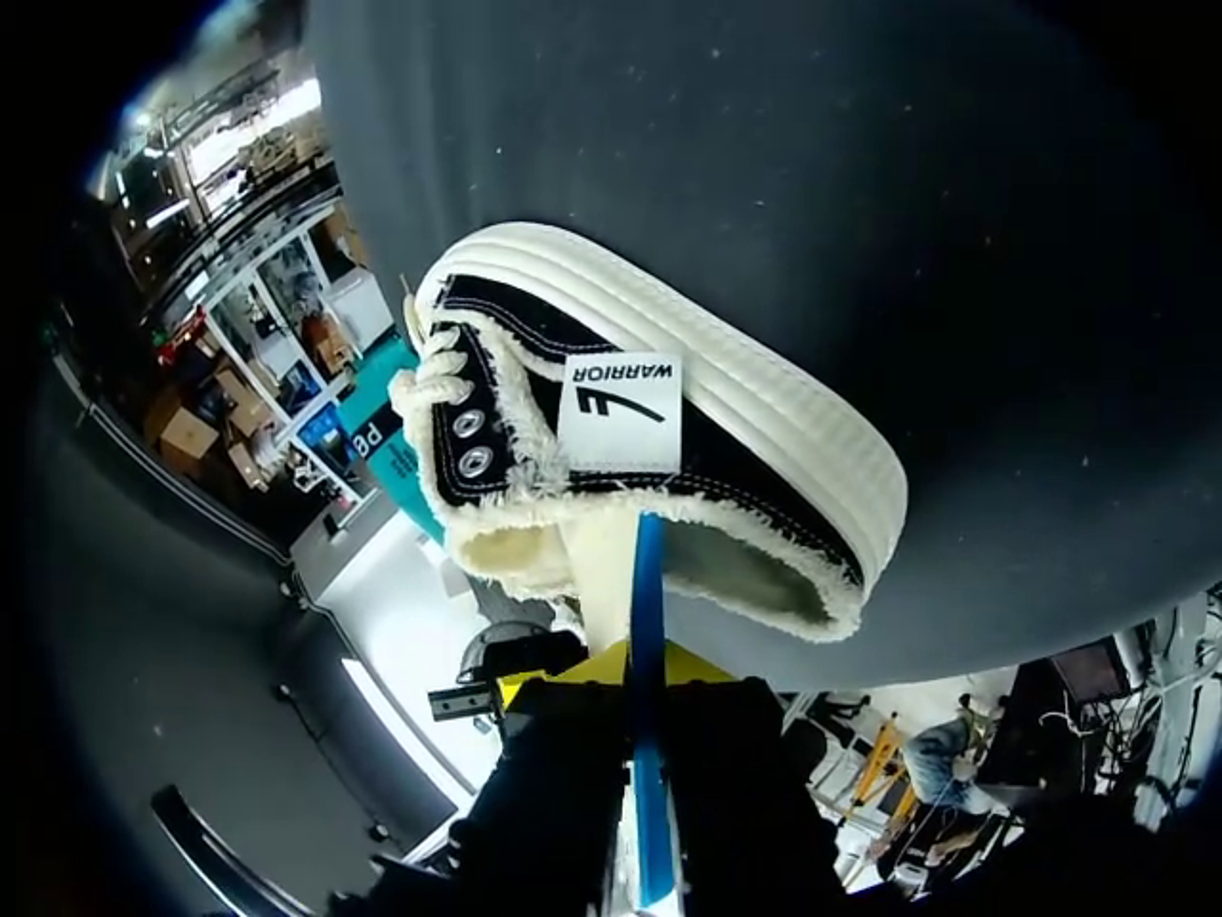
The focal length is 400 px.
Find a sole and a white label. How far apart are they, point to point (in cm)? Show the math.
Sole: pixel (812, 438), depth ≈ 9.2 cm
White label: pixel (621, 400), depth ≈ 10.3 cm
Gap across the image ≈ 4.8 cm
Depth gap = 10.3 - 9.2 = 1.1 cm
Total distance = √(gap across the image² + depth gap²) = √(4.8² + 1.1²) = 4.9 cm
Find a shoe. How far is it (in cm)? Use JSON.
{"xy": [783, 507], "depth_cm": 9.4}
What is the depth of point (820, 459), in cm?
9.1
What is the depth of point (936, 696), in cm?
152.4
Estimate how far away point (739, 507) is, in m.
0.093
